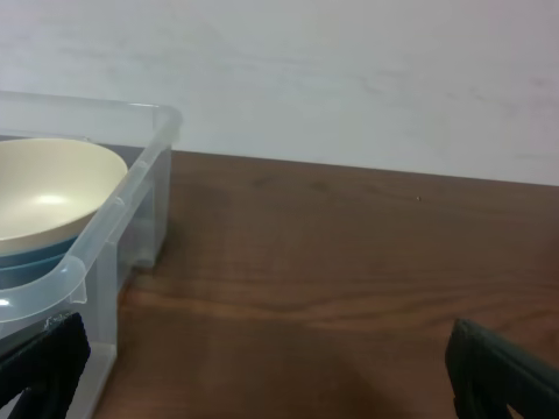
> the depth at the point at (554,26)? Tell me briefly.
About 53.2 cm from the camera.
> Does the point at (353,115) appear closer to the camera than the point at (230,338) in this picture? (yes/no)
No.
> Please compute the straight-line distance between the point at (433,185) and the point at (451,276). Tell me briefly.
Close to 23.3 cm.
> Determine whether the point at (451,276) or the point at (485,79) is closer to the camera. Tell me briefly.
The point at (451,276) is closer.
> How much distance lies between the point at (230,338) and the point at (353,115), point to point? Tell me briefly.
Just about 40.8 cm.
> What distance separates the point at (48,61) from the camera? Tell me briefly.
The point at (48,61) sits about 53.4 cm away.
> What's the camera depth reading for the point at (433,185)? Tell me briefly.
It's roughly 60.5 cm from the lens.
